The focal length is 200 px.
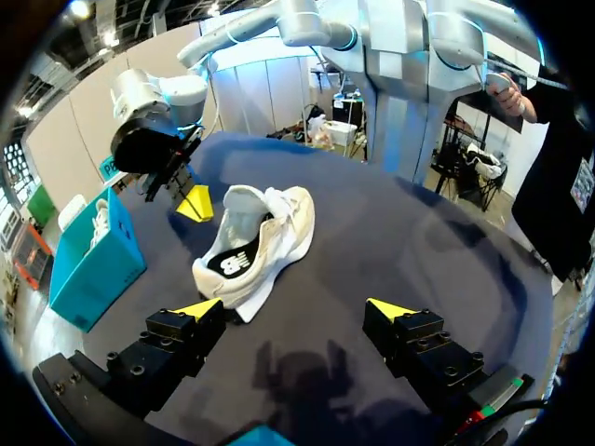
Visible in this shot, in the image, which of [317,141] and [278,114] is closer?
[317,141]

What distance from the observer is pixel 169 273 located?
0.349m

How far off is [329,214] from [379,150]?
0.586 m

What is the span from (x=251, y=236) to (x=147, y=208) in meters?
0.500

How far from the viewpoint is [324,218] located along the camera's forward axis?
1.379 ft

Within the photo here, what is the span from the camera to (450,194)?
63.69 inches

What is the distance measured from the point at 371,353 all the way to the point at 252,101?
8.623 feet

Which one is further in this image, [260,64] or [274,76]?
[274,76]

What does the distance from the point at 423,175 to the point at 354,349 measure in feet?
2.879

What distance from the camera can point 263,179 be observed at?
553mm

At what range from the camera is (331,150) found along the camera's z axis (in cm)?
232.7

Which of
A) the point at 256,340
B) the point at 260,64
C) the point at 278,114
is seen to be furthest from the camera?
the point at 278,114

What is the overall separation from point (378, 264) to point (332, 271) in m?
0.085

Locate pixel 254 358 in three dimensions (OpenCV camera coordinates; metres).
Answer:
(-0.063, 0.198, 0.236)

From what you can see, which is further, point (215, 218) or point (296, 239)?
point (215, 218)

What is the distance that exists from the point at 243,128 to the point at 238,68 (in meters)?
0.812

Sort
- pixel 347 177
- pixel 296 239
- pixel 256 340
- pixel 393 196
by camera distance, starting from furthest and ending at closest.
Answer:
pixel 347 177 > pixel 393 196 > pixel 296 239 > pixel 256 340

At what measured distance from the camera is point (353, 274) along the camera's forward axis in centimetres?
32.3

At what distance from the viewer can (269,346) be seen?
0.248m

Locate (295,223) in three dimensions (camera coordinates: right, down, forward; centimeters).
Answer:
(-0.3, 0.0, 33.0)

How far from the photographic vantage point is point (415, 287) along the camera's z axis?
0.287m

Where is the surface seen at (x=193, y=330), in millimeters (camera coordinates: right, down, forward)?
(-43, 44, 64)

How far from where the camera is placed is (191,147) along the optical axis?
0.217 metres
